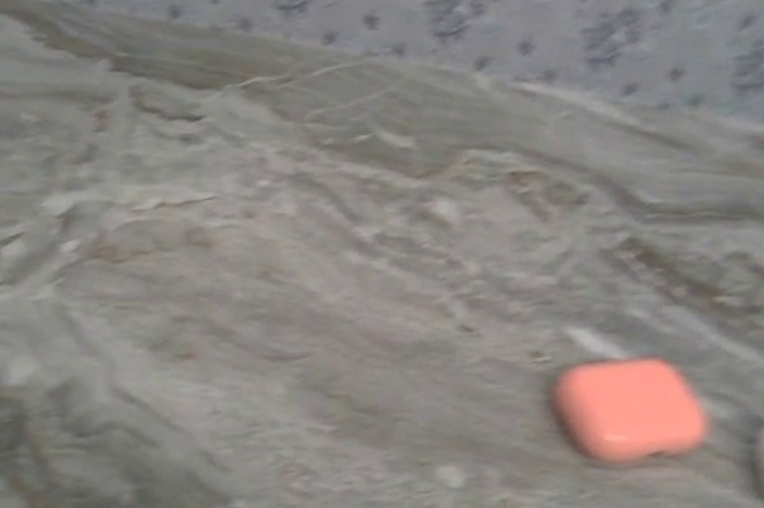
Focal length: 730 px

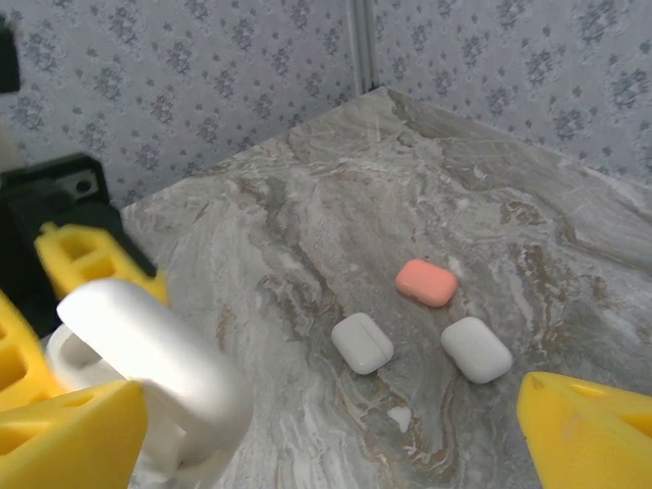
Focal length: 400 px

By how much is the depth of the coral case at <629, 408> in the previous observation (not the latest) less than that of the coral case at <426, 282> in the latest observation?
4.3 inches
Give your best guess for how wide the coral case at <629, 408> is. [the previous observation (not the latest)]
2.4 inches
